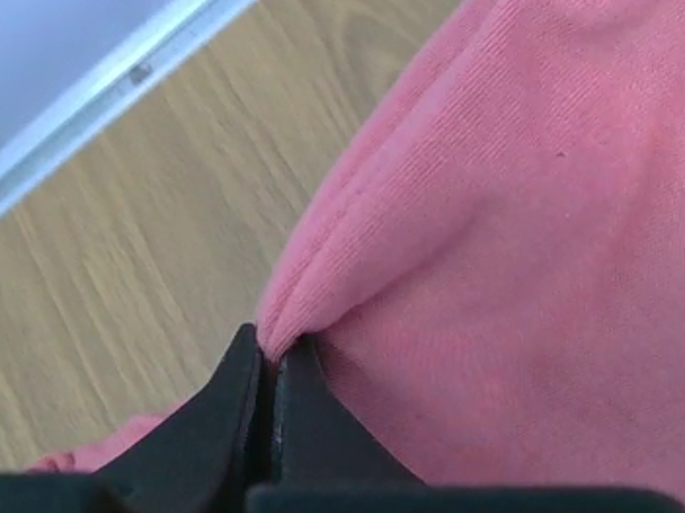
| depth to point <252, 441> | 9.1 centimeters |
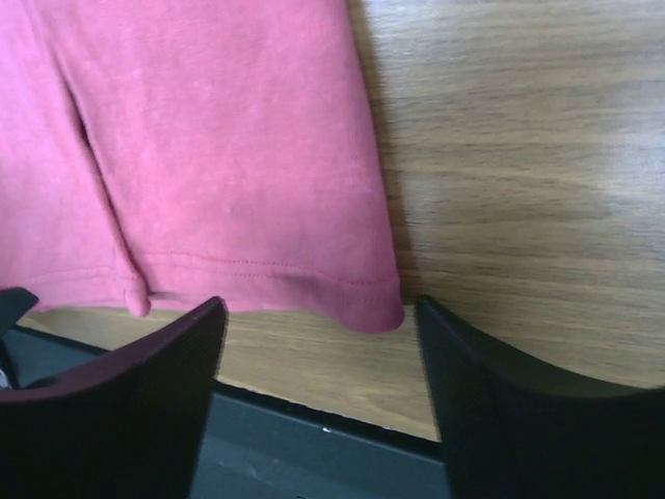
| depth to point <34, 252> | 25.0 centimeters |
